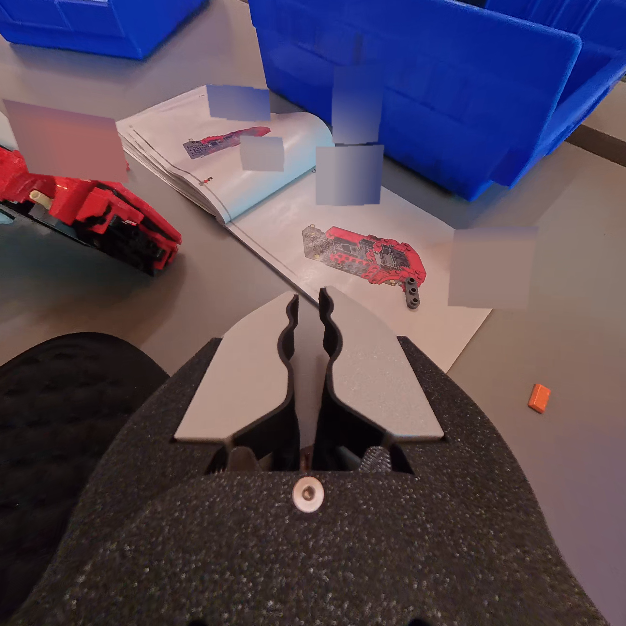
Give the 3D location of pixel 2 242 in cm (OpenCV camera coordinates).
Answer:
(-22.8, -5.2, 19.3)

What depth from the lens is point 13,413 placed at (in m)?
0.125

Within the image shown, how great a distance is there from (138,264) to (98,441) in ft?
0.333

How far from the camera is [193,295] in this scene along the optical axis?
7.00 inches

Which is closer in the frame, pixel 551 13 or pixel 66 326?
pixel 66 326

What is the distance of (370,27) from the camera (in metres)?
0.182

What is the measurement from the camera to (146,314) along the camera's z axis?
0.559 ft

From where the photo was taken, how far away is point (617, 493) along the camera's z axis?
13.3 centimetres

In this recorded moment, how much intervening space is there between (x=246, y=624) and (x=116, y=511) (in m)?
0.032

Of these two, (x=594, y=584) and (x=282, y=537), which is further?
(x=594, y=584)

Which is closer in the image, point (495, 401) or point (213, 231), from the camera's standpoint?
point (495, 401)

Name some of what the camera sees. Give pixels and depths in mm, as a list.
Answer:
- open white instruction booklet (271,210): 213 mm
- small orange tile (539,398): 151 mm
- small dark grey three-hole plate (412,291): 177 mm

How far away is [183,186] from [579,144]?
1.286ft

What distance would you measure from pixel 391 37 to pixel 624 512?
30.6 centimetres

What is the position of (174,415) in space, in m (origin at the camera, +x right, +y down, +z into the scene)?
(-0.036, 0.027, 0.068)

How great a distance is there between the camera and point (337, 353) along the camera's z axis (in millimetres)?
88

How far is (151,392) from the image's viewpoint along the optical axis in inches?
5.20

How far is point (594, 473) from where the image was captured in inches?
5.40
